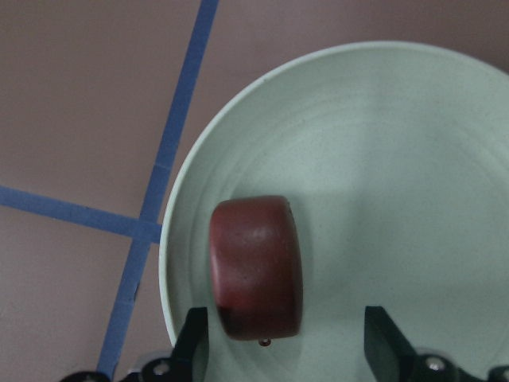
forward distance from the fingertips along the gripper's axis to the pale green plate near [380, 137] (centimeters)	3.4
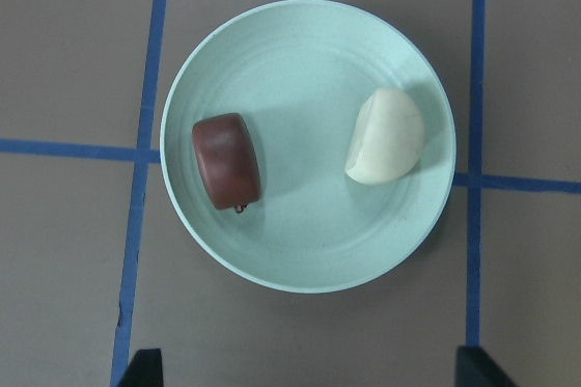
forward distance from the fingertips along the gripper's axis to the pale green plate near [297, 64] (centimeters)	20.2
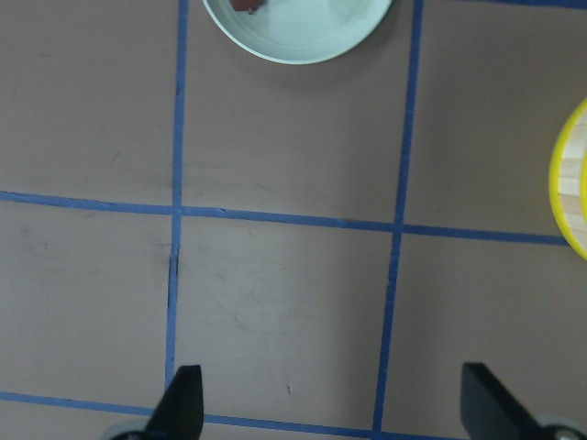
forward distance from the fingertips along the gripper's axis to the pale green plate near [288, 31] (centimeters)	29.6
